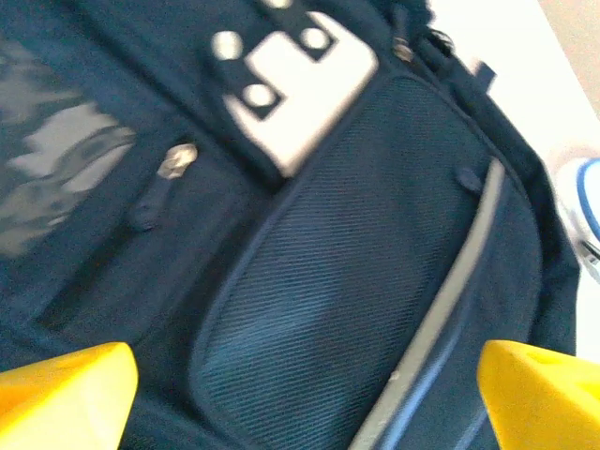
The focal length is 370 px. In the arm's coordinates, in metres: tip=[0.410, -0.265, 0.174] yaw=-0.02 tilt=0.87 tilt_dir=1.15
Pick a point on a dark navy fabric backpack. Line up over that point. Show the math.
Dark navy fabric backpack: at (274, 194)
Spot straight below the gripper: (230, 357)
Error right in the picture ≈ 0.020 m
Error up in the picture ≈ 0.084 m
Picture right, in the arm's axes = (cos(yaw), sin(yaw)) = (cos(-0.02), sin(-0.02)) = (1.000, -0.020)
Picture up, in the arm's axes = (-sin(yaw), cos(yaw)) = (0.020, 1.000)
Move = error right × picture right + error up × picture up = 0.020 × (1.000, -0.020) + 0.084 × (0.020, 1.000) = (0.022, 0.084) m
Goal = tip + move = (0.410, -0.265) + (0.022, 0.084) = (0.432, -0.181) m
Length of the move = √(0.022² + 0.084²) = 0.087 m
Lined up already (within 0.02 m)? 0.087 ≥ 0.02, so no
